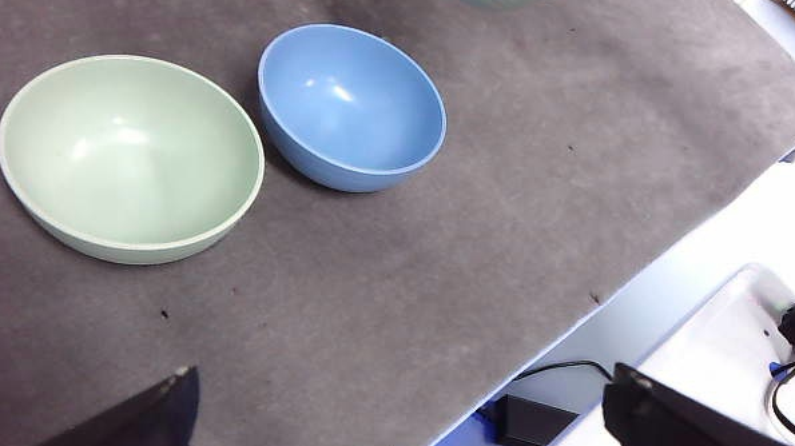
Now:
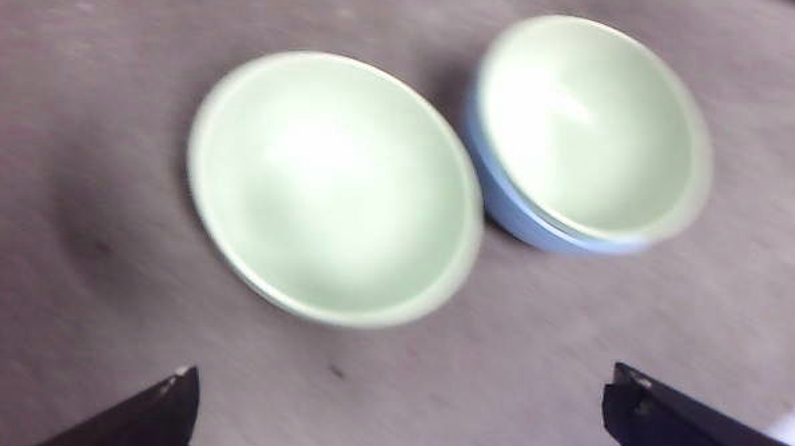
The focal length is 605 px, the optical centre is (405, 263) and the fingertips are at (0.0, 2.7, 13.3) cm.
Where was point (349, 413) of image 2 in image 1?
[178, 344]
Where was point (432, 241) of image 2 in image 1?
[234, 188]
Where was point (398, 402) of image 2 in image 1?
[225, 331]
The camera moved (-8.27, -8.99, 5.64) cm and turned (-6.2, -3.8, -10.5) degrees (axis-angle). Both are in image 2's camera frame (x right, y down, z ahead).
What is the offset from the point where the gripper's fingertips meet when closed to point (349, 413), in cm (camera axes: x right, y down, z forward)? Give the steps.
Match in image 1: (178, 344)
Lens distortion: small
Without the rotation = (178, 344) rotated by (6.2, 3.8, 10.5) degrees = (219, 240)
Disparity in y = 240 − 413 = -173 px
Pixels from centre = 240 − 263 = -23 px
Depth = (focal length × move down − pixels from centre × move ahead) ÷ disparity = (605 × (-8.99) − (-23) × 5.64) ÷ (-173) = (-5438.95 − (-129.72)) ÷ (-173) = -5309.23 ÷ (-173) = 30.7 cm
Right of the camera = (x − centre x) × depth ÷ focal length = (349 − 405) × 30.7 ÷ 605 = -2.8 cm
Down from the camera = (y − centre y) × depth ÷ focal length = (413 − 263) × 30.7 ÷ 605 = 7.6 cm
From the fingertips = (right, down, depth) − fingertips = (-2.8, 7.6, 30.7) − (0.0, 2.7, 13.3) = (-2.8, 4.9, 17.4) cm
Would the fingertips close on that exact spot? no
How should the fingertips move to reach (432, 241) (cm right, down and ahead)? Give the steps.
Match in image 1: (234, 188)
Lens distortion: small
Without the rotation = (234, 188) rotated by (6.2, 3.8, 10.5) degrees = (296, 96)
Disparity in y = 96 − 241 = -145 px
Pixels from centre = 96 − 263 = -167 px
Depth = (focal length × move down − pixels from centre × move ahead) ÷ disparity = (605 × (-8.99) − (-167) × 5.64) ÷ (-145) = (-5438.95 − (-941.88)) ÷ (-145) = -4497.07 ÷ (-145) = 31.0 cm
Right of the camera = (x − centre x) × depth ÷ focal length = (432 − 405) × 31.0 ÷ 605 = 1.4 cm
Down from the camera = (y − centre y) × depth ÷ focal length = (241 − 263) × 31.0 ÷ 605 = -1.1 cm
From the fingertips = (right, down, depth) − fingertips = (1.4, -1.1, 31.0) − (0.0, 2.7, 13.3) = (1.4, -3.8, 17.7) cm
Would the fingertips close on that exact spot? no
